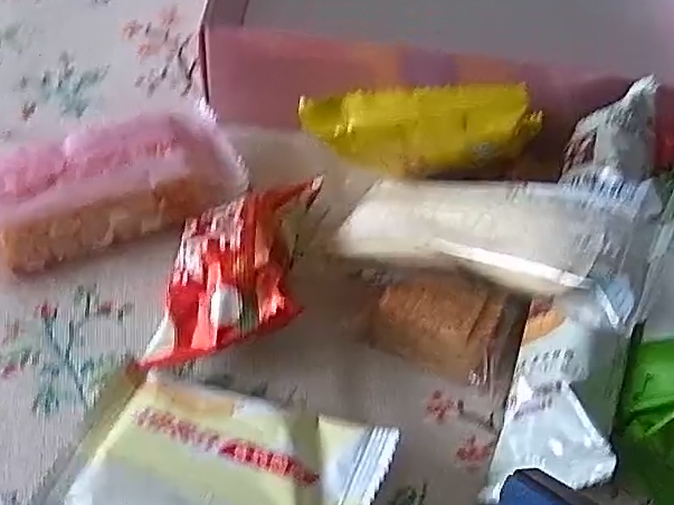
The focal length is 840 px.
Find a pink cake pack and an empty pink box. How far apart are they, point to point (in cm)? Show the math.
Pink cake pack: pixel (92, 188), depth ≈ 26.3 cm
Empty pink box: pixel (304, 54), depth ≈ 28.2 cm
Gap in the image plane ≈ 8.6 cm
Depth gap = 28.2 − 26.3 = 1.9 cm
Distance = √(gap in the image plane² + depth gap²) = √(8.6² + 1.9²) = 8.8 cm
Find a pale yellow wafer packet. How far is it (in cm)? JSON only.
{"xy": [226, 486], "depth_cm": 19.8}
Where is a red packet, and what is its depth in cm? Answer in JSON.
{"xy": [231, 272], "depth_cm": 23.4}
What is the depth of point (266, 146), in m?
0.31
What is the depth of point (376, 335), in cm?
25.0
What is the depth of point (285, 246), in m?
0.25
